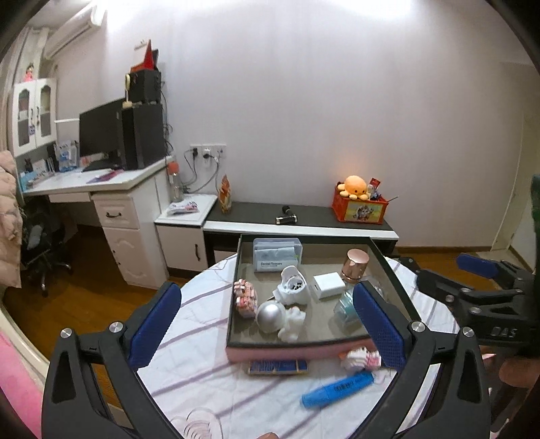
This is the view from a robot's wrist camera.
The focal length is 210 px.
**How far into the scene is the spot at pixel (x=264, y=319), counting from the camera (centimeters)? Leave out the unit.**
26.4

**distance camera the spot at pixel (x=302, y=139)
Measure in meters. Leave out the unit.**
1.226

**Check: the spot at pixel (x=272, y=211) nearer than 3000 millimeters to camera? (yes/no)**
yes

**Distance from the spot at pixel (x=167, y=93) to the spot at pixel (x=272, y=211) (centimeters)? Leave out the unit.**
107.5

